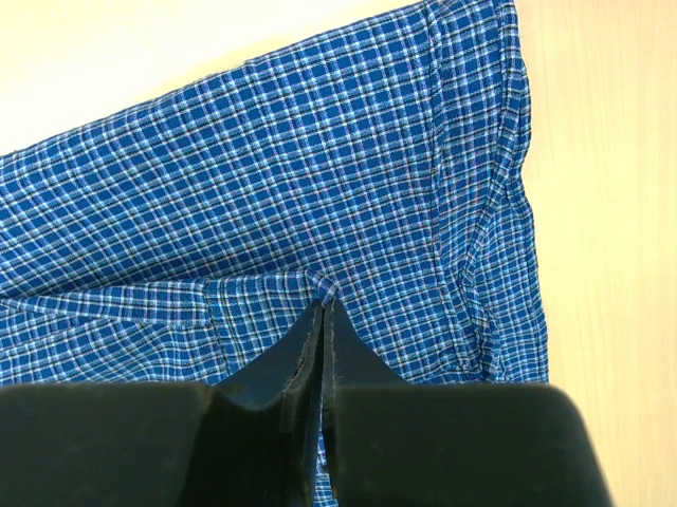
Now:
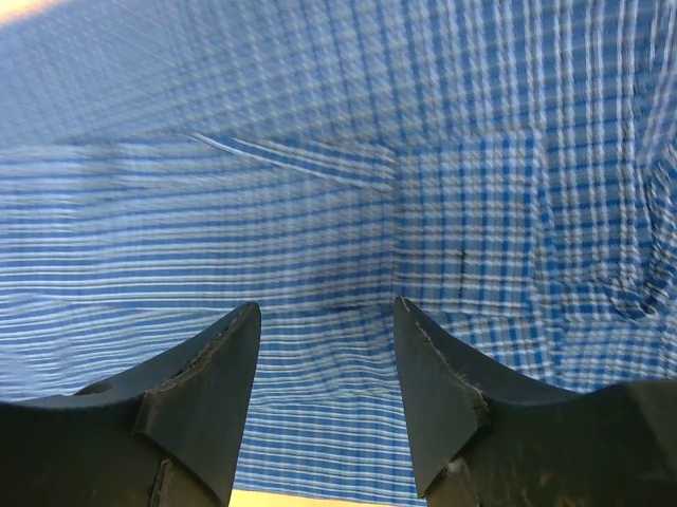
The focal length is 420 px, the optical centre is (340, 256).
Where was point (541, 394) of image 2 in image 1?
on the gripper
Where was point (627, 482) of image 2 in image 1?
on the gripper
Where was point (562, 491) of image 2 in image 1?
on the gripper
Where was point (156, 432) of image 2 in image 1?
on the gripper
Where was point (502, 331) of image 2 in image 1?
hidden
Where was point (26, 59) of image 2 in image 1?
out of view
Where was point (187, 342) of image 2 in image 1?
on the gripper
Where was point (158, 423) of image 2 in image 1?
on the gripper
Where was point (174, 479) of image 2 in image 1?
on the gripper
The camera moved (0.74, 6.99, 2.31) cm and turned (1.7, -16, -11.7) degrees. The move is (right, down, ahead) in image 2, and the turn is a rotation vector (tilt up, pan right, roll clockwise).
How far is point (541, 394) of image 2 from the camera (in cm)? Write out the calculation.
Same point in image 1: it moves with the camera, so can't triangulate
Depth by eye ≈ 6.7 cm
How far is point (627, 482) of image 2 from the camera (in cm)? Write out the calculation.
Same point in image 1: it moves with the camera, so can't triangulate
Depth by eye ≈ 3.3 cm
